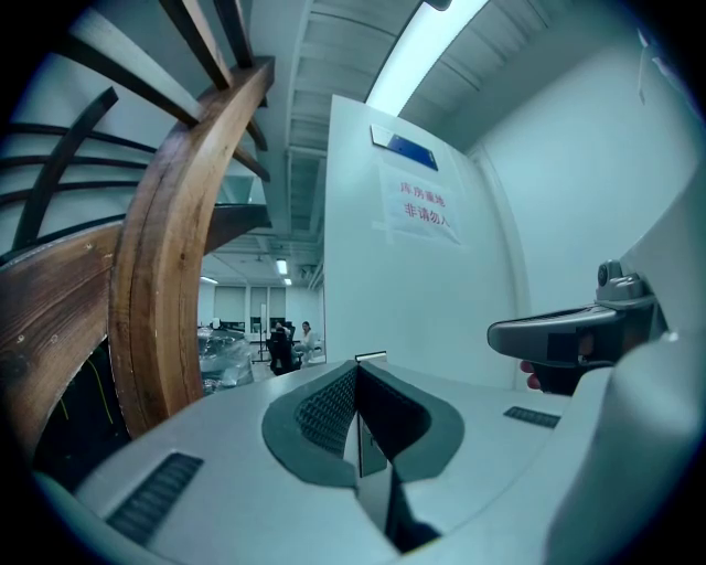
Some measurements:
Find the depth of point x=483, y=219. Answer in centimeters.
58.8 centimeters from the camera.

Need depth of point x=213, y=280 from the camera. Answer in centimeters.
Approximately 291.3 centimeters.

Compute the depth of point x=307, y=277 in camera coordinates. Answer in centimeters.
About 322.0 centimeters.

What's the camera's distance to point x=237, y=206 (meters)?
Roughly 0.833 meters from the viewpoint.

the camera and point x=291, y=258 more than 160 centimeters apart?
yes

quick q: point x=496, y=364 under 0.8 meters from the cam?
yes

